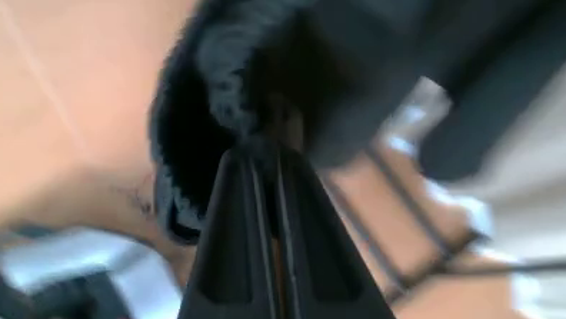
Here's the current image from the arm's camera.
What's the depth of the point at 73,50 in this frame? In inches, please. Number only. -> 51.6
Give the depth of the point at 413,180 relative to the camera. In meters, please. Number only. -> 1.357
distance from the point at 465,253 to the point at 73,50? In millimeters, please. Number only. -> 1250
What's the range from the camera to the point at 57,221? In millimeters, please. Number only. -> 1171
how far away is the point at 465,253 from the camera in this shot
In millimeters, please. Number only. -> 1310
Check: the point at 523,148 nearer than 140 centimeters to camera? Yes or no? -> yes
